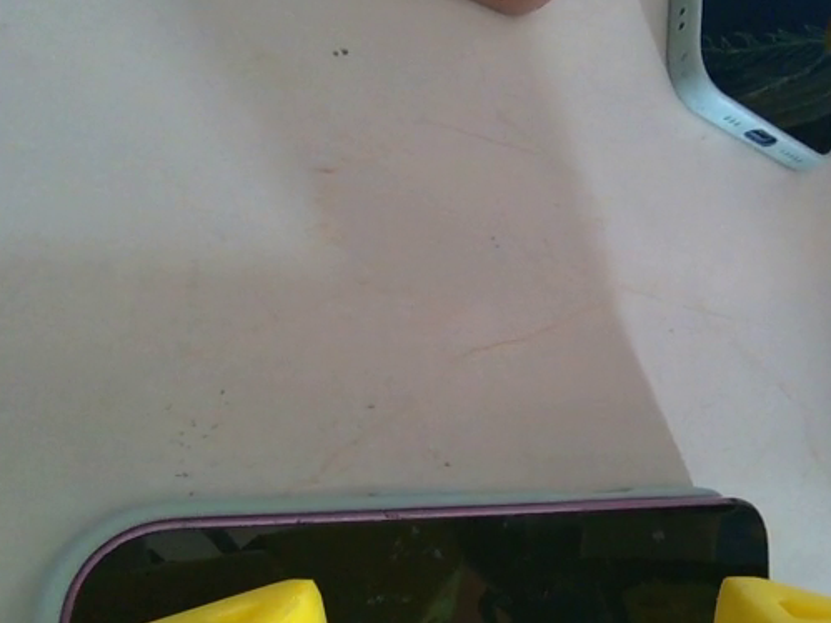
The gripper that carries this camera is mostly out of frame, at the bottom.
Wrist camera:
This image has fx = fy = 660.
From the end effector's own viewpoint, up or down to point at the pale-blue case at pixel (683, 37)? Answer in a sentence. Going by the hand-eye camera, the hand must shift toward the pale-blue case at pixel (683, 37) up.
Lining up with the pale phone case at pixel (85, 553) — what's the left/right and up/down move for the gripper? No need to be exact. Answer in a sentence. To line the gripper up with the pale phone case at pixel (85, 553), it should move 64 mm left and 5 mm up.
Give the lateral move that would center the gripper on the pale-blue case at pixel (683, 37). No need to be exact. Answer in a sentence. I need to move sideways to line up with the pale-blue case at pixel (683, 37), and the move is 46 mm right.
